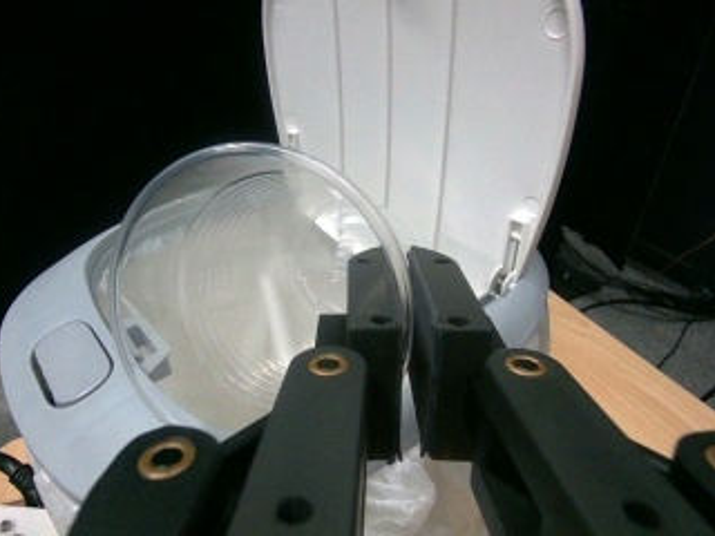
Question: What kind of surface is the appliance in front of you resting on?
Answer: It is resting on a light brown, wood-look tabletop.

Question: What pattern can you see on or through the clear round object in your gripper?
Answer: There is a pattern of concentric rings.

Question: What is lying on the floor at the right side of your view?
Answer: Dark cables

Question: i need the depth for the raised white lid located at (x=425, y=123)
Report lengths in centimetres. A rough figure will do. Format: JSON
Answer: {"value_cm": 20}

